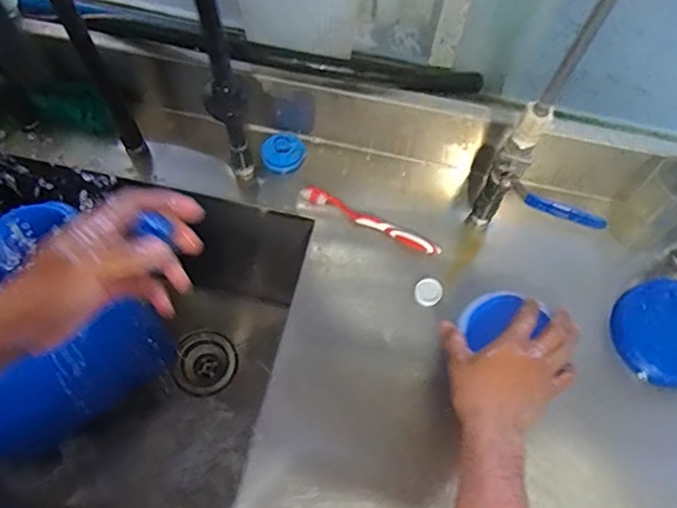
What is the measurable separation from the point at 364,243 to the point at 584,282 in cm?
26.6

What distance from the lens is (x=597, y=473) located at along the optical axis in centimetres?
61.8

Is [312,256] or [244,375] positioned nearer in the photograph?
[312,256]

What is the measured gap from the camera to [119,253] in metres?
0.38

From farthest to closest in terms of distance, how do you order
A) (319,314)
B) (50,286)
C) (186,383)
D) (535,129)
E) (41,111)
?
(186,383)
(41,111)
(319,314)
(535,129)
(50,286)

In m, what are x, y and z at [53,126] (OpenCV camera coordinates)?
(-0.376, -0.166, 0.750)

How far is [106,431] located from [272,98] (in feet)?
1.95

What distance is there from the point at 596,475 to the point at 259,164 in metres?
0.55

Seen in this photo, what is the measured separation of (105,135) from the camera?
76.9cm

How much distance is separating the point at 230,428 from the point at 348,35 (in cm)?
63.9

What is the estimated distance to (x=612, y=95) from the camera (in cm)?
70.0

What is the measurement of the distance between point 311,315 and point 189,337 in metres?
0.42

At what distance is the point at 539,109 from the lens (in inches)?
21.19

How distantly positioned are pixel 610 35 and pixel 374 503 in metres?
0.56

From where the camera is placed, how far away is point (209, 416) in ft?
3.10

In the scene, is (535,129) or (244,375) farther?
(244,375)

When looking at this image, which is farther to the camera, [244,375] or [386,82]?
[244,375]

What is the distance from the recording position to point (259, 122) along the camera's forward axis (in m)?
0.77

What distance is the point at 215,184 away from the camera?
0.76 m

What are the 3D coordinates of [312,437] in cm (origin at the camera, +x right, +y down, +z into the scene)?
(-2.9, 20.3, 61.3)

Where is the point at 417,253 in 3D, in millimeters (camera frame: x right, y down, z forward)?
(97, 0, 699)

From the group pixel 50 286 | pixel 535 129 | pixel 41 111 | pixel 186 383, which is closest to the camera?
pixel 50 286

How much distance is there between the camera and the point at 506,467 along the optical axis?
47.6 centimetres
